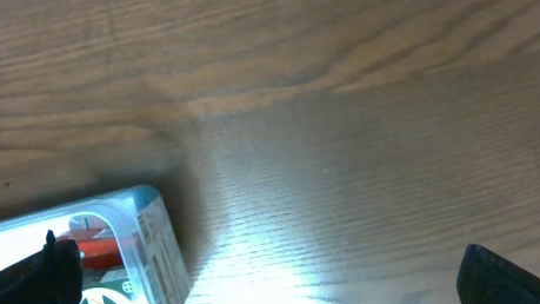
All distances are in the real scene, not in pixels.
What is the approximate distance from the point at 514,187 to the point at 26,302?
34.3cm

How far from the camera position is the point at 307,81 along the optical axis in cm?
31.1

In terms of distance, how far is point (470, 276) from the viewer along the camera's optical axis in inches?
3.50

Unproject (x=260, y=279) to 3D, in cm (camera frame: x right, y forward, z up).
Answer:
(-0.8, 34.1, -11.2)

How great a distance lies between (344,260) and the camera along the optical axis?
33.3 centimetres

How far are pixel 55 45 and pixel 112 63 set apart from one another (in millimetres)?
52

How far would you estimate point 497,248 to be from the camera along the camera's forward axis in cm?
32.1

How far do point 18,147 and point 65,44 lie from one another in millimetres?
103

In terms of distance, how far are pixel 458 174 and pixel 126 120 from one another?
0.926 feet

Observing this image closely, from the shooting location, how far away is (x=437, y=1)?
293 millimetres

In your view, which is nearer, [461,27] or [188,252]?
[461,27]

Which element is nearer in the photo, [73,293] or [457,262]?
[73,293]

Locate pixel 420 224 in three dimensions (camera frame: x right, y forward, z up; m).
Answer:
(0.126, 0.323, -0.060)

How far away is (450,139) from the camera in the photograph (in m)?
0.310

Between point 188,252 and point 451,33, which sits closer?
point 451,33

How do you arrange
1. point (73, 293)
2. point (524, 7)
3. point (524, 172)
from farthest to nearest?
point (524, 172) → point (524, 7) → point (73, 293)

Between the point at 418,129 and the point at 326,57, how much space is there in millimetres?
95

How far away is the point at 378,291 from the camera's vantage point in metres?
0.335

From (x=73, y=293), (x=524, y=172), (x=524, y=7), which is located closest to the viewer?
(x=73, y=293)

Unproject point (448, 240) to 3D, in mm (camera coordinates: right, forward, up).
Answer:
(150, 323, -74)

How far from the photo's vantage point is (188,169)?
1.082ft

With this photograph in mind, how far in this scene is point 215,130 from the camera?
323 mm

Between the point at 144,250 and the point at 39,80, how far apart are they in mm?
184
